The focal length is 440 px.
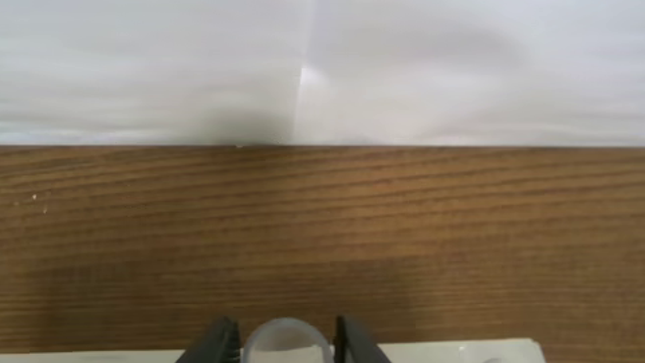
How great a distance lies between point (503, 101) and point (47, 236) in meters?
0.267

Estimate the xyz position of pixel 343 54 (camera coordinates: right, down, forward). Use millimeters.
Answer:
(10, -64, 225)

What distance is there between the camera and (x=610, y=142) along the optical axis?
30.9 centimetres

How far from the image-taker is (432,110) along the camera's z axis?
266mm

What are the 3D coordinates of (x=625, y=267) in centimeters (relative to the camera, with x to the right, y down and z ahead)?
(17.0, 4.9, 25.7)

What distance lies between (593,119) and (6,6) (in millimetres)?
326

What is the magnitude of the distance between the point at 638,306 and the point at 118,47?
0.985 ft

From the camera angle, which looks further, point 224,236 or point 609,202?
point 609,202

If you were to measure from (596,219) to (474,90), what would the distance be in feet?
0.359

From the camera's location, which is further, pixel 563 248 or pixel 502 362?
pixel 563 248

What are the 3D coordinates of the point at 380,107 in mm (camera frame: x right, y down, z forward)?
(33, -42, 260)

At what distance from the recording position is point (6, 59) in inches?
8.08

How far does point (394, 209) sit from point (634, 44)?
14.7 cm

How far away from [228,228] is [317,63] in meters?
0.100

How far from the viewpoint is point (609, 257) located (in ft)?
0.850

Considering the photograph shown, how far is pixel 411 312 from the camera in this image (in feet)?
0.737

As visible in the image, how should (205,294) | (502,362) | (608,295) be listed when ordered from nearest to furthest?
(502,362), (205,294), (608,295)

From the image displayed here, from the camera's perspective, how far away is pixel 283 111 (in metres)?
0.255

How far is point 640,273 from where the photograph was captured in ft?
0.837

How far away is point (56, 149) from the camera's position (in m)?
0.254

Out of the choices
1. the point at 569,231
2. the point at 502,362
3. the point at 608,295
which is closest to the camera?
the point at 502,362

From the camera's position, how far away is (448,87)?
252 mm

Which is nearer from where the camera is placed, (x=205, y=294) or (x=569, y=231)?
(x=205, y=294)
